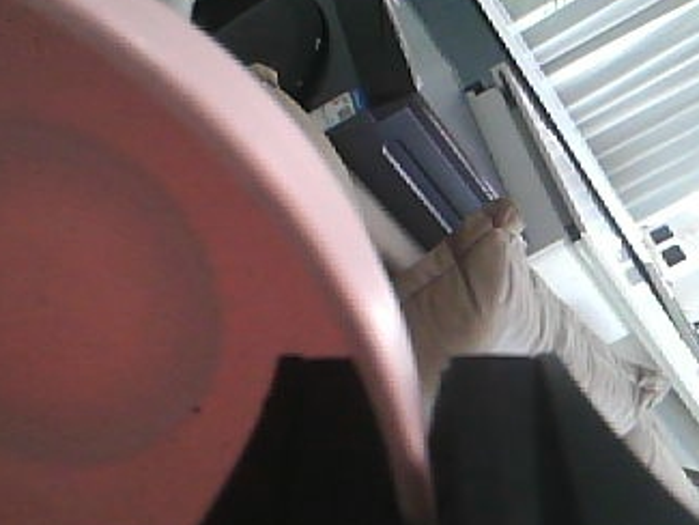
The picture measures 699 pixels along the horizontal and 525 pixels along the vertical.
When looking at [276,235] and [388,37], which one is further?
[388,37]

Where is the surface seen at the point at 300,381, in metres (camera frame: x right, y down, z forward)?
(-0.005, 0.012, 0.107)

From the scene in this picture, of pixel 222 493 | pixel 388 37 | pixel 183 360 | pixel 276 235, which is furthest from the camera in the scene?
pixel 388 37

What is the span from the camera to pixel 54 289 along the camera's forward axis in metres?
0.15

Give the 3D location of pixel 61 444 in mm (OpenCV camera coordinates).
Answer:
(-42, 26, 162)

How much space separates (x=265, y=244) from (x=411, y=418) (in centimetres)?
4.6

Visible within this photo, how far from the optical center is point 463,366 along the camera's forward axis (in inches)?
4.25

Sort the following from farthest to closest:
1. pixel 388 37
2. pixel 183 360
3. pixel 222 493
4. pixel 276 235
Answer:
pixel 388 37, pixel 183 360, pixel 276 235, pixel 222 493

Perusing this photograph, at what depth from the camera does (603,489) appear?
0.09m

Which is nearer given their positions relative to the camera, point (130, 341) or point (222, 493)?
point (222, 493)

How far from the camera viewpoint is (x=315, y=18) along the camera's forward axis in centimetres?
194.2

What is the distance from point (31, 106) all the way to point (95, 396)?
0.04 m

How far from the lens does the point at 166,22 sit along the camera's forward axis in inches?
4.10

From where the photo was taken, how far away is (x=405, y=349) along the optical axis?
3.96 inches

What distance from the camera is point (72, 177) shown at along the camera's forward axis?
0.14 m

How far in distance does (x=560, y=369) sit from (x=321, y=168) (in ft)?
0.11

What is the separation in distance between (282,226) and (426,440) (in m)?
0.02

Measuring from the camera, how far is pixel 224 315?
149 millimetres

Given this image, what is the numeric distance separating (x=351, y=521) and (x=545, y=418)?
23mm

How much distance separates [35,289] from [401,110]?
5.464 feet

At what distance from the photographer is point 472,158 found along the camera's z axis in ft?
6.61

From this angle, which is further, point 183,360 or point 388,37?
point 388,37

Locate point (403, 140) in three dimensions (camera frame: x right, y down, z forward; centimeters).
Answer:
(9.4, -21.2, 184.0)
